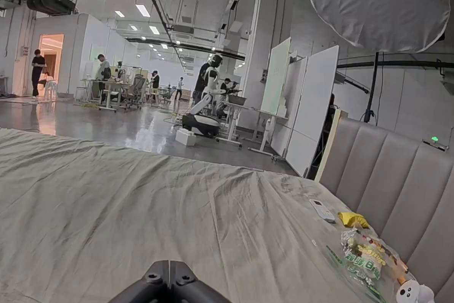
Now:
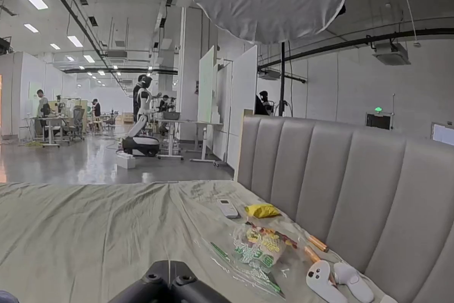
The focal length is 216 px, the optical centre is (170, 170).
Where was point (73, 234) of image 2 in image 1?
[175, 213]
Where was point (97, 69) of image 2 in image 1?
[160, 42]
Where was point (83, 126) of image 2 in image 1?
[141, 95]
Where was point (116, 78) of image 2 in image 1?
[178, 53]
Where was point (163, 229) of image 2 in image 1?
[271, 222]
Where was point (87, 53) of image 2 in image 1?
[153, 24]
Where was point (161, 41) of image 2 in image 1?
[231, 23]
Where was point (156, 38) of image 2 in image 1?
[225, 20]
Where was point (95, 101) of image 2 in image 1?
[155, 73]
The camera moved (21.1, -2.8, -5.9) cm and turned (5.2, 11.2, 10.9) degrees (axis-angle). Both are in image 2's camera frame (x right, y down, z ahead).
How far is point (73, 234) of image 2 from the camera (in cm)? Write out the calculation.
In image 1: (175, 213)
Lens distortion: too large to triangulate
Estimated depth ≈ 55.6 cm
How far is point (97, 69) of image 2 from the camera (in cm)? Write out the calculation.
In image 1: (160, 42)
Lens distortion: too large to triangulate
Estimated depth ≈ 654.7 cm
